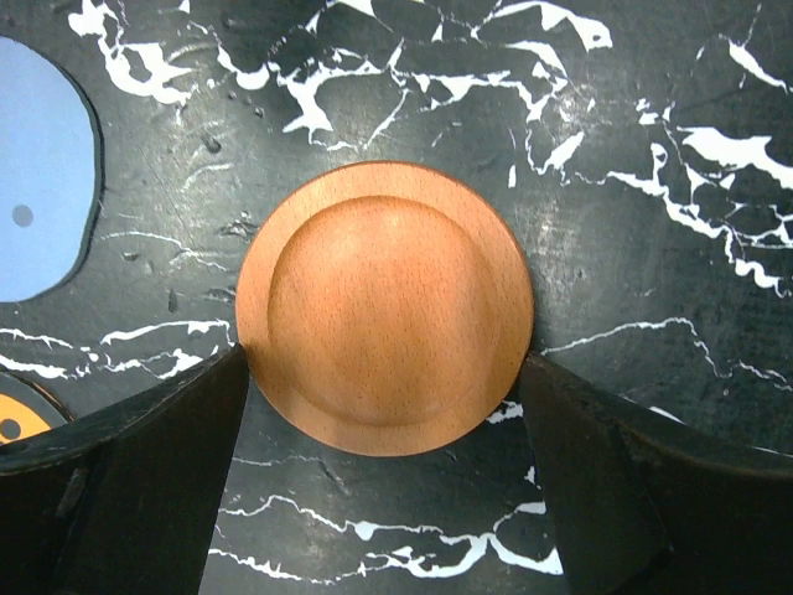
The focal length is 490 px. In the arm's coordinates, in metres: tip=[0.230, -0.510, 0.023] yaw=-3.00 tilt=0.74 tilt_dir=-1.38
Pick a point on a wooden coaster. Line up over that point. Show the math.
Wooden coaster: at (387, 304)
Spot straight below the gripper: (381, 362)
Gap right in the image ≈ 0.002 m
Gap up in the image ≈ 0.019 m
Image right, in the arm's axes = (cos(yaw), sin(yaw)) = (cos(-3.00), sin(-3.00)) = (-0.990, -0.141)
Image up, in the arm's axes = (-sin(yaw), cos(yaw)) = (0.141, -0.990)
Move = gap right * image right + gap up * image up = 0.002 * (-0.990, -0.141) + 0.019 * (0.141, -0.990) = (0.001, -0.019) m
New position = tip + move = (0.230, -0.510) + (0.001, -0.019) = (0.231, -0.529) m
Length of the move = sqrt(0.001^2 + (-0.019)^2) = 0.019 m
Already lined up (within 0.02 m)? 0.019 < 0.02, so yes
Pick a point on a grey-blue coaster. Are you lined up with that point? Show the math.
Grey-blue coaster: at (51, 170)
Spot straight below the gripper: (381, 362)
Gap right in the image ≈ -0.105 m
Gap up in the image ≈ 0.059 m
Image right, in the arm's axes = (cos(yaw), sin(yaw)) = (cos(-3.00), sin(-3.00)) = (-0.990, -0.141)
Image up, in the arm's axes = (-sin(yaw), cos(yaw)) = (0.141, -0.990)
Move = gap right * image right + gap up * image up = -0.105 * (-0.990, -0.141) + 0.059 * (0.141, -0.990) = (0.112, -0.044) m
New position = tip + move = (0.230, -0.510) + (0.112, -0.044) = (0.342, -0.554) m
Length of the move = sqrt(0.112^2 + (-0.044)^2) = 0.120 m
Lined up (within 0.02 m)? 0.120 >= 0.02, so no
